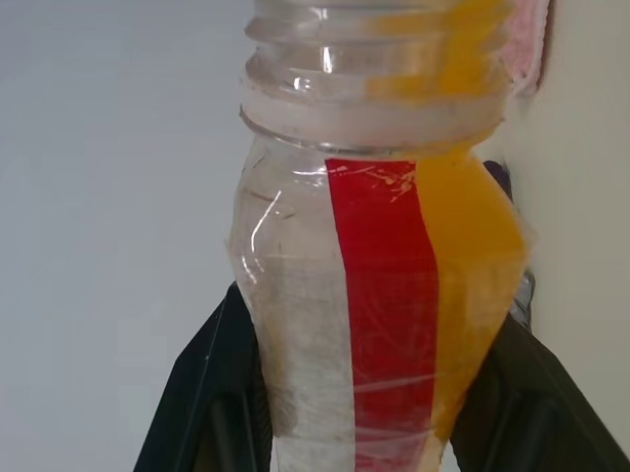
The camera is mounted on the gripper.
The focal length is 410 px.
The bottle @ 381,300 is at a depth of 2 in.
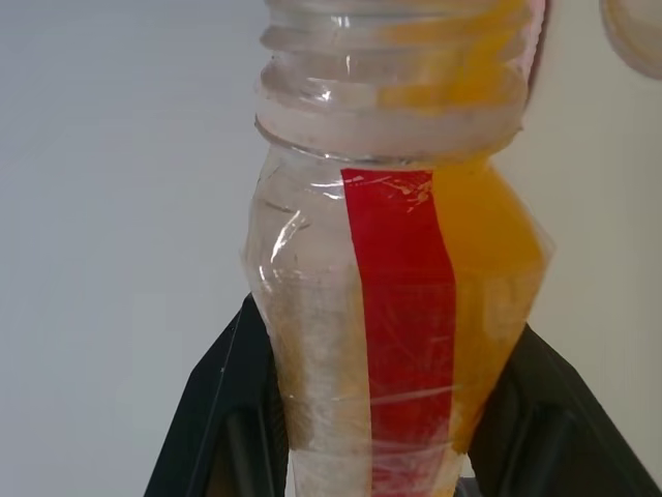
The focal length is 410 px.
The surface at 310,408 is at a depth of 3 in.
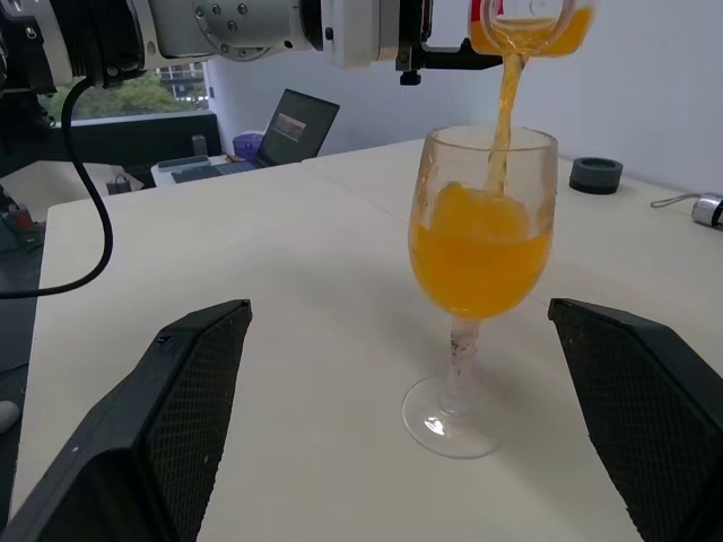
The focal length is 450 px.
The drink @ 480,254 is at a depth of 8 in.
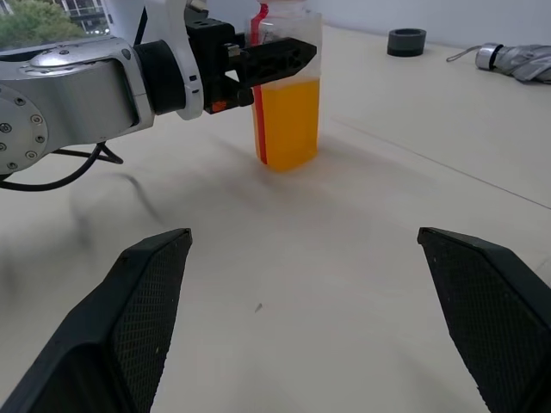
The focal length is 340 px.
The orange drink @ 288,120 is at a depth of 12 in.
